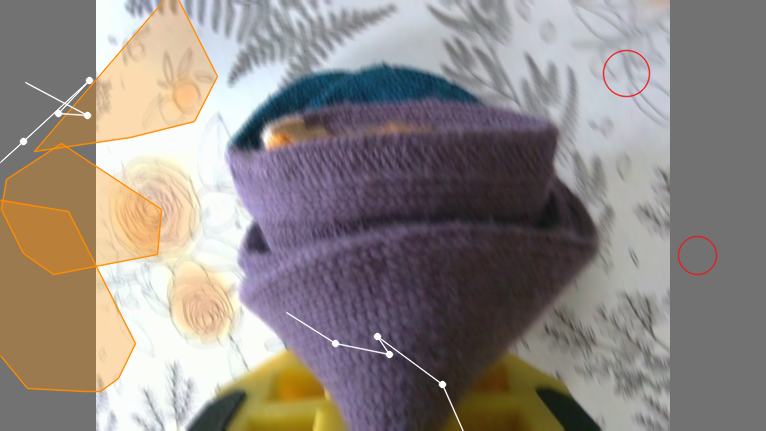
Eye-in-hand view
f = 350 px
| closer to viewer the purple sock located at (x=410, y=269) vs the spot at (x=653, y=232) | purple sock located at (x=410, y=269) |
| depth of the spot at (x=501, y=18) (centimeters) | 10.8 |
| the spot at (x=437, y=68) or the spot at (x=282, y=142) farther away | spot at (x=437, y=68) |
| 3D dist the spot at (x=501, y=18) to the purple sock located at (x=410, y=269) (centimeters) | 9.7 |
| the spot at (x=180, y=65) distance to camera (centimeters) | 12.2 |
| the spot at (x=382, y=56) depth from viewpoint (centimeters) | 11.4 |
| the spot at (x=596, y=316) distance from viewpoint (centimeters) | 11.4 |
